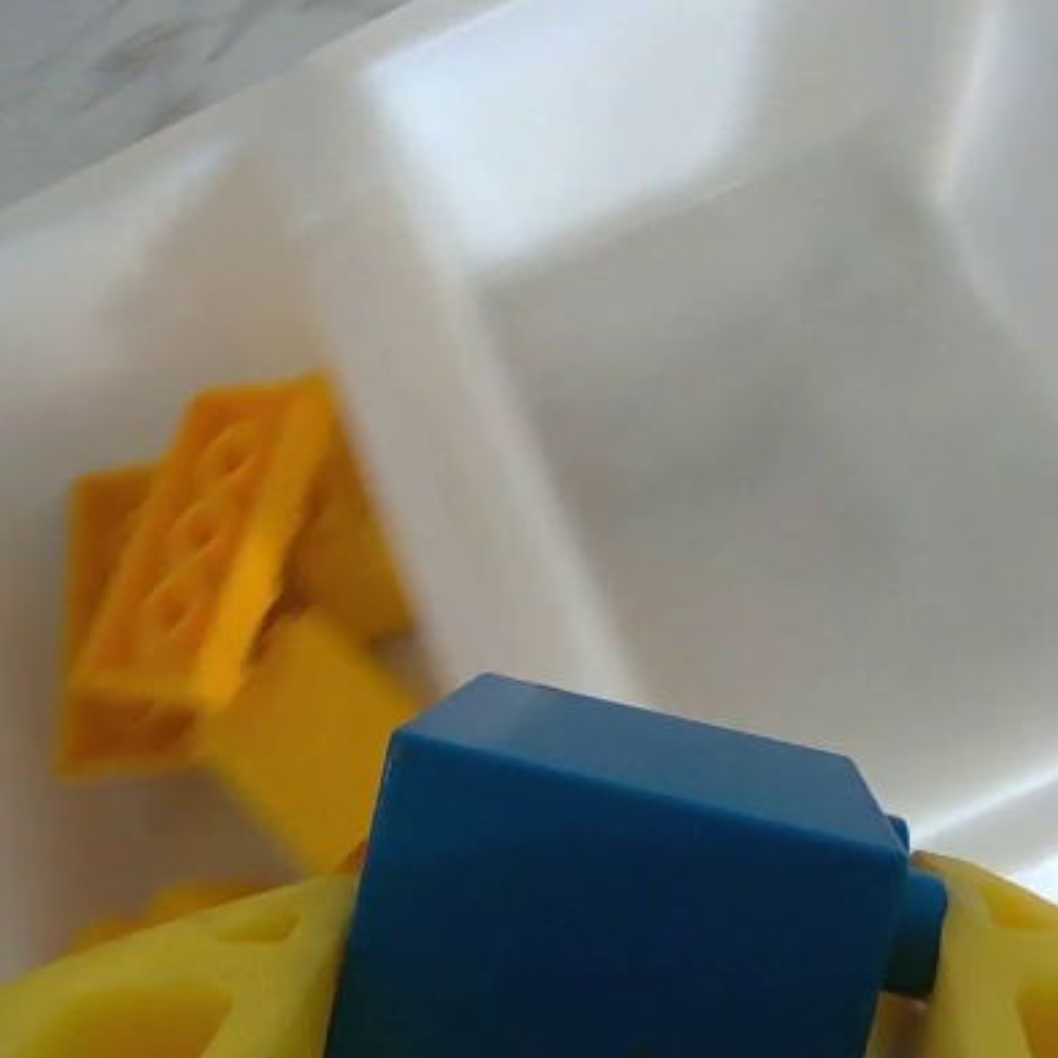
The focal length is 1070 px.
Prompt: If you measured the yellow lego at (195, 584) with a tape, what would you get along its longest side (cm)? Just the number.
Response: 6.4

Prompt: Tell me how far into the scene the yellow lego at (195, 584) sits, measured from the camera. I need it in cm. Just the number.
Response: 20.0

Prompt: depth of the small glossy blue plastic brick at (622, 929)
I need it in cm. Just the number.
Response: 7.3

